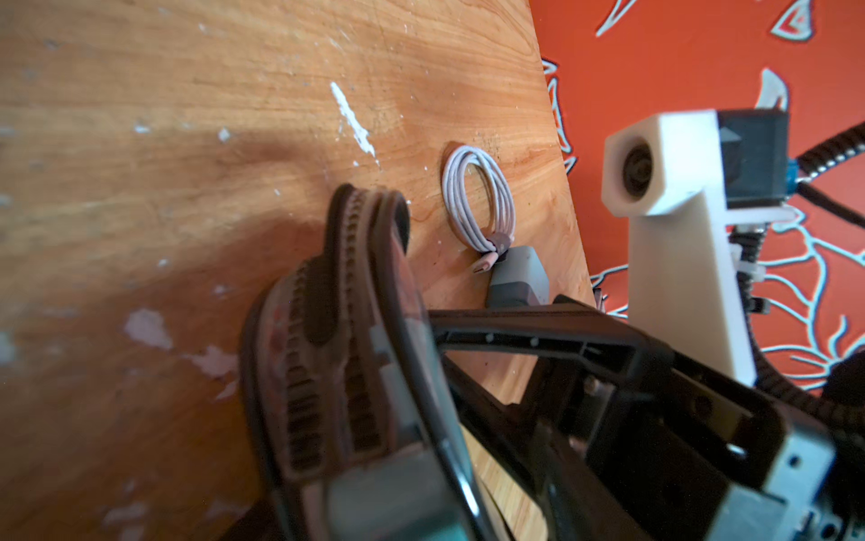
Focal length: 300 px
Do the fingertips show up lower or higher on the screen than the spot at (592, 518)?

higher

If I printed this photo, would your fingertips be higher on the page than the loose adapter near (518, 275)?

no

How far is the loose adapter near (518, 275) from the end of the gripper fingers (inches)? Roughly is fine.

4 in

